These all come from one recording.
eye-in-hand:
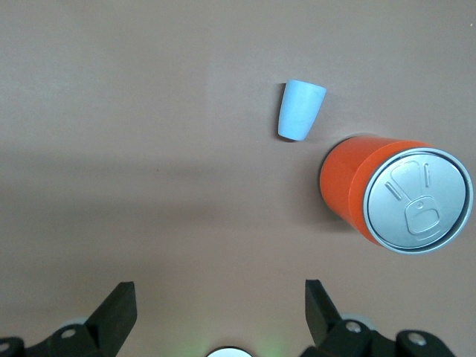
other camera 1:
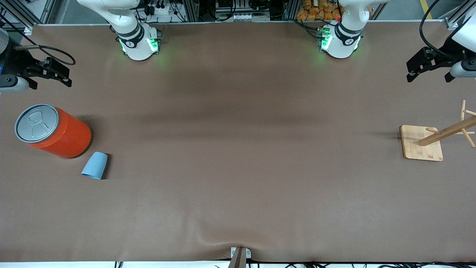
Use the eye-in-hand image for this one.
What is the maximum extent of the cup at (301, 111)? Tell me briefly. The span of the cup at (301, 111) along its longest direction is 109 millimetres.
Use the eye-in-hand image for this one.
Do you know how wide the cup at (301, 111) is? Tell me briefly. A gripper closing on the cup at (301, 111) needs an opening of about 71 millimetres.
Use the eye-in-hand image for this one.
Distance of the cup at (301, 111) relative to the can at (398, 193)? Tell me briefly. As the crow flies, the can at (398, 193) to the cup at (301, 111) is 225 millimetres.
